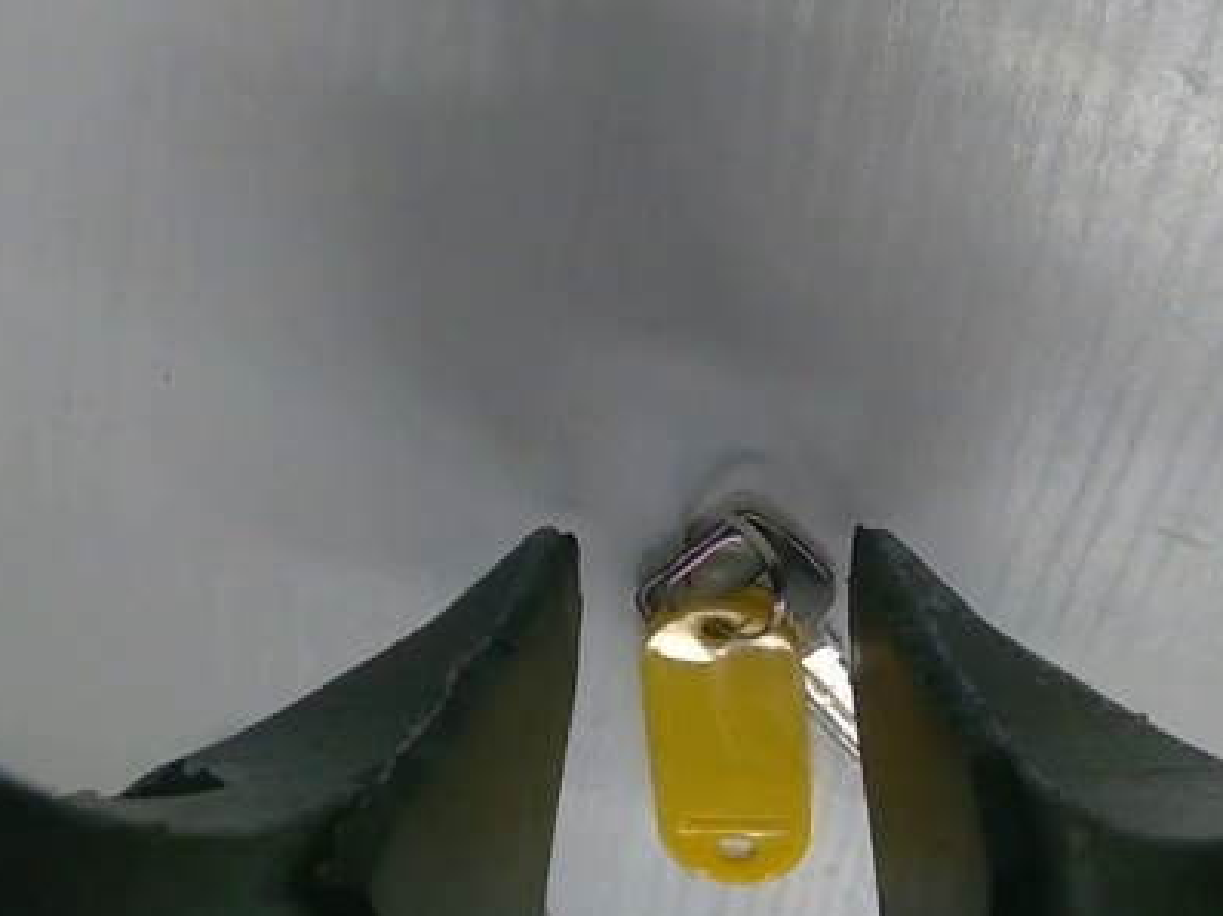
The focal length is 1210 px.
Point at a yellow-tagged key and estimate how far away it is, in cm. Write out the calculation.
Position in the image: (720, 659)
Endpoints: (648, 746), (807, 730)
Apparent span = √((807 − 648)² + (746 − 730)²) = 160 px
Real span ≈ 2.2 cm
Depth = focal length × real span / apparent span = 1210 × 2.2 / 160 = 16.6 cm
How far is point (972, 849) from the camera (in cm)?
7.2
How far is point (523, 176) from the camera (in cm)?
14.3
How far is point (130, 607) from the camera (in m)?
0.169
